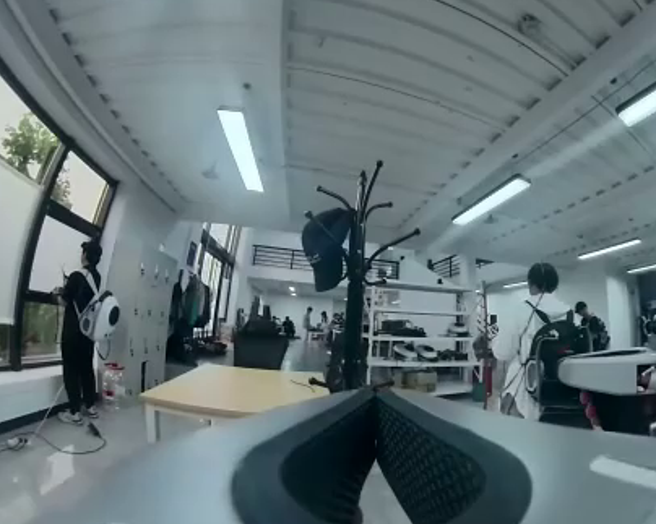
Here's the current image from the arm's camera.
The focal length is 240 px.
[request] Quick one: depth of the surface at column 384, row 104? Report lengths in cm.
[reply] Approx. 173 cm
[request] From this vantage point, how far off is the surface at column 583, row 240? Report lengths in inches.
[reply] Approx. 122 in
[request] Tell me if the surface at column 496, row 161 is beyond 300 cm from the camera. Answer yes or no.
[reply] No
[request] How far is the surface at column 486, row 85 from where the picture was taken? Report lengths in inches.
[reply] Approx. 52 in
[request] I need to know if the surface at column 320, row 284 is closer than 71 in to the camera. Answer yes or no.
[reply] Yes
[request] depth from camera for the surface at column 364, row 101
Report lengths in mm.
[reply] Approx. 1737 mm
